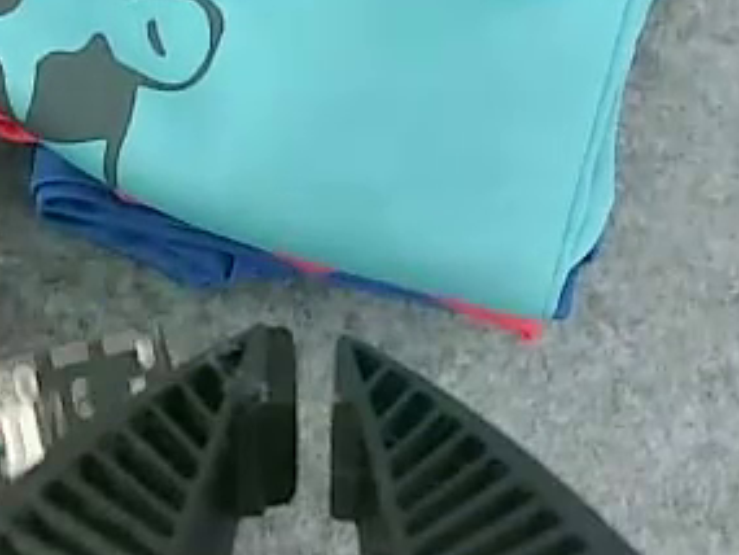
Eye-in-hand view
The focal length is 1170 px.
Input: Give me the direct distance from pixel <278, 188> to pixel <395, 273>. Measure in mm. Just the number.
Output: 32
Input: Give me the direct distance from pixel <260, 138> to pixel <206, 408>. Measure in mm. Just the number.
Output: 121
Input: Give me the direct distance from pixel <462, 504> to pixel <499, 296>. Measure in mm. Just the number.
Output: 144
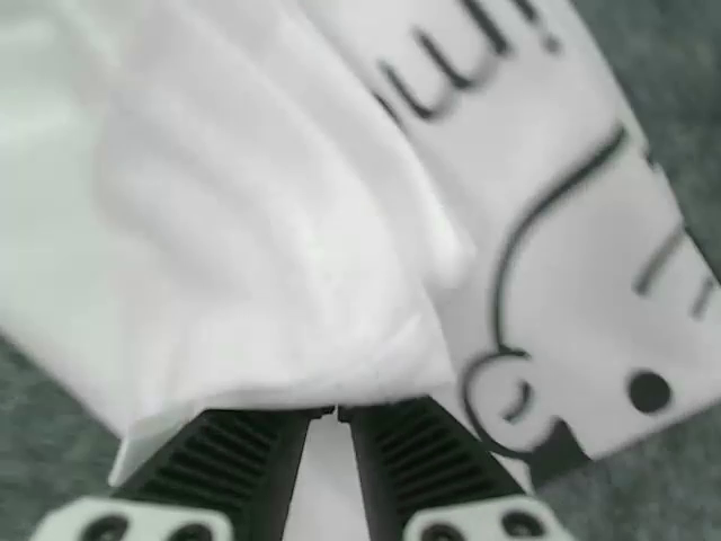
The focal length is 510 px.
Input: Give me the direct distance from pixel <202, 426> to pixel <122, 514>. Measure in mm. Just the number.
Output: 25
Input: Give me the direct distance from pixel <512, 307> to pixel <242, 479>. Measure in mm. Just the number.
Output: 83
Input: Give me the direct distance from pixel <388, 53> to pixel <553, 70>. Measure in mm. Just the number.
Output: 38
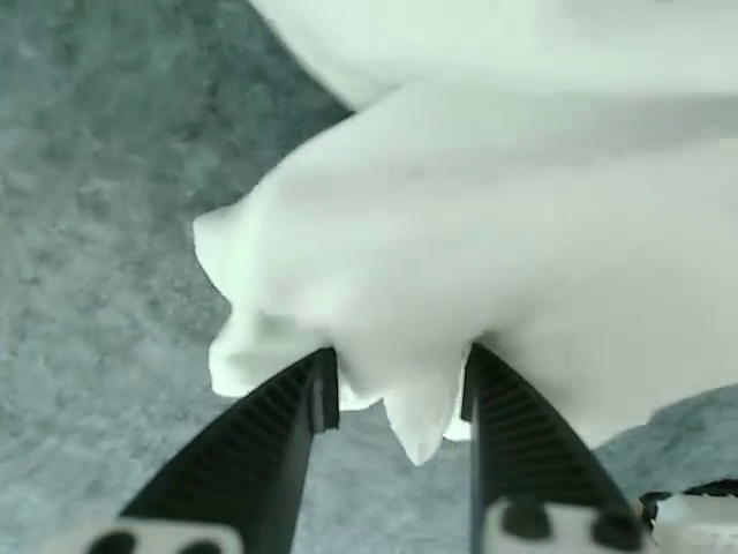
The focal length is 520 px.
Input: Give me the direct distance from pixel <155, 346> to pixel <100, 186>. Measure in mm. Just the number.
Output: 44
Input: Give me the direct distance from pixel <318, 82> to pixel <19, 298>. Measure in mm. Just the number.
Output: 80
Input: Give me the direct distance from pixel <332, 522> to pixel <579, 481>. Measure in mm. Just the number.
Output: 128
